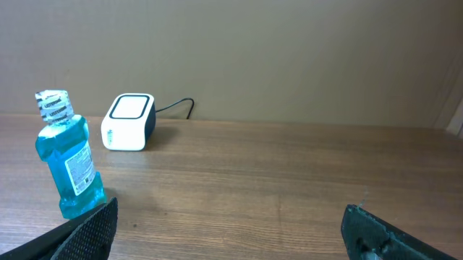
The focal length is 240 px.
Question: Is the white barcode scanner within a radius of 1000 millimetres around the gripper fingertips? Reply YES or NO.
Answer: YES

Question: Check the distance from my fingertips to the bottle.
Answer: 267 millimetres, roughly.

